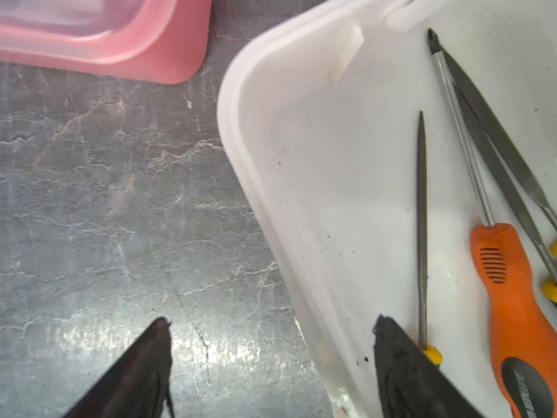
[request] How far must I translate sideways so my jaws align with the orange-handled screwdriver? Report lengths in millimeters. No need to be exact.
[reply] right by 121 millimetres
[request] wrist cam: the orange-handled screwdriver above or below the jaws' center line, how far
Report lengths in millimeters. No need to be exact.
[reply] down by 49 millimetres
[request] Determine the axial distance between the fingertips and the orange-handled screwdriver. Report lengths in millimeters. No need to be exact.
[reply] 24 millimetres
